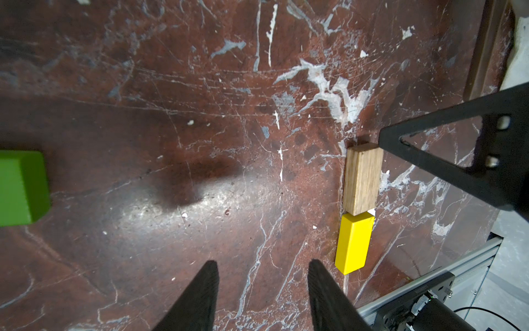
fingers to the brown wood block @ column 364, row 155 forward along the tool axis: 81 mm
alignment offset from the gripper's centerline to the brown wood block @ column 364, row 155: 86 mm right and 24 mm up
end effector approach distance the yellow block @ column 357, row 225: 73 mm
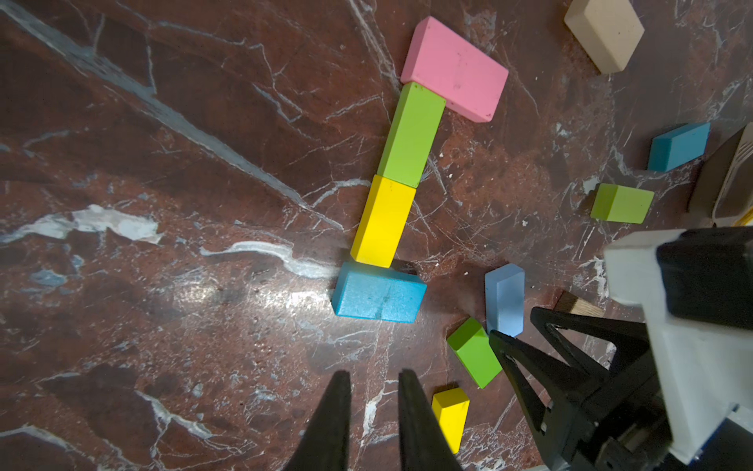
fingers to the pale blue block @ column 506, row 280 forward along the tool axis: 110 mm
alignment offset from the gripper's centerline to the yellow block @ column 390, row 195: 9 mm right and 37 mm up
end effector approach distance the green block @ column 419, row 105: 100 mm
